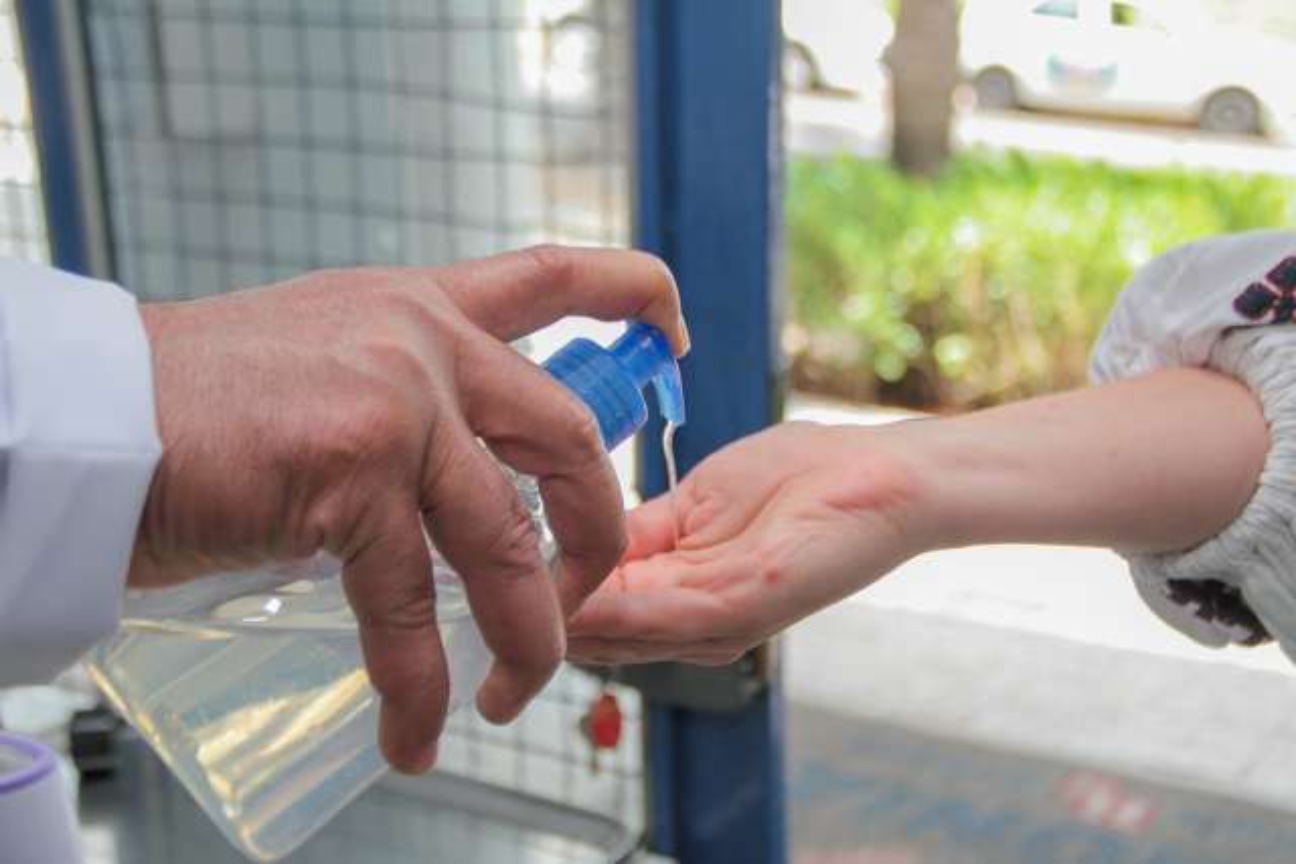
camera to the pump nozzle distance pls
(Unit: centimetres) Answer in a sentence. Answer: The distance from the camera to the pump nozzle is 78.7 centimetres.
